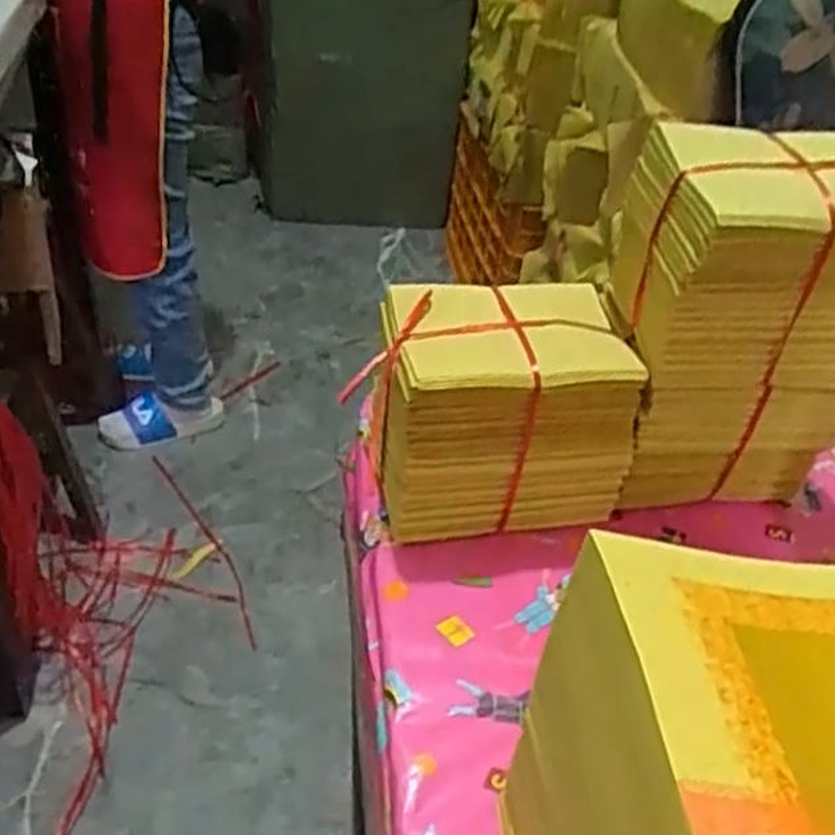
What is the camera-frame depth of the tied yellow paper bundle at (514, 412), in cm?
66.4
